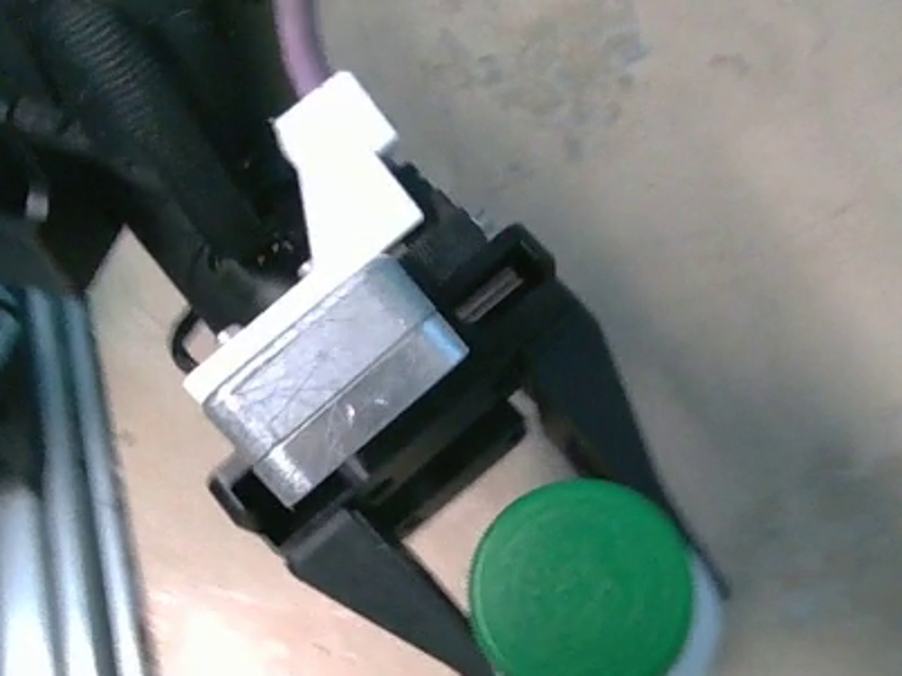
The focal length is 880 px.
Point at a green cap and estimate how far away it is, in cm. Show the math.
Position in the image: (582, 594)
Edge pixels: (472, 595), (692, 595)
Apparent size = 692 - 472 = 220 px
True size ≈ 3.7 cm
Depth = focal length · true size / apparent size = 880 · 3.7 / 220 = 14.8 cm
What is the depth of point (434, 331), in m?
0.149
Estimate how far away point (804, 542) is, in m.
0.356
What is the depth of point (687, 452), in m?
0.380
